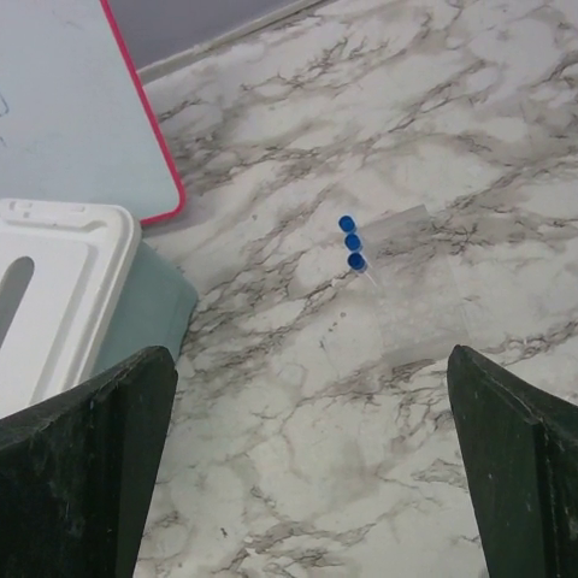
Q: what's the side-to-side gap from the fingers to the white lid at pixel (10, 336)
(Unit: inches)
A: 10.5 inches to the left
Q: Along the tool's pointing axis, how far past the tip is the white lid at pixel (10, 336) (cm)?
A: 17.5 centimetres
